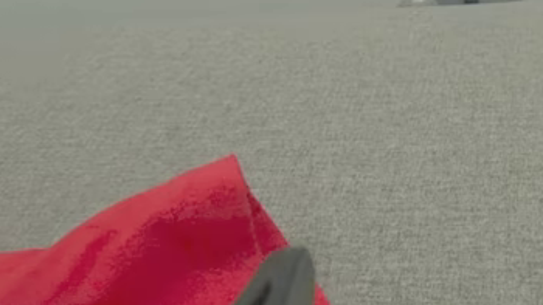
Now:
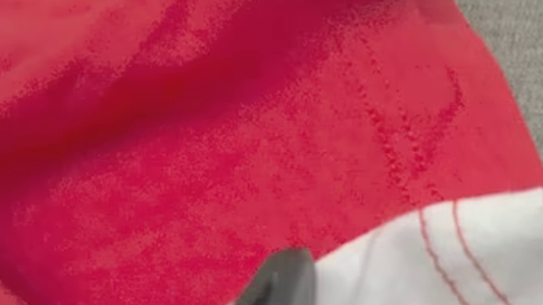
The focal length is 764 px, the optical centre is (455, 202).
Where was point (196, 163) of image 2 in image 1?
out of view
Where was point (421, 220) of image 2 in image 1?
out of view
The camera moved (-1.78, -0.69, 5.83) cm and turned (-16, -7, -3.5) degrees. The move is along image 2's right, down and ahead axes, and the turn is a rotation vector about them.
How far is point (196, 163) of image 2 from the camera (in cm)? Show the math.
Same point in image 1: out of view, so can't triangulate
Estimated depth ≈ 14.1 cm
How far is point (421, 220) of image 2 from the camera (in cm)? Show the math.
Same point in image 1: out of view, so can't triangulate
Estimated depth ≈ 10.4 cm
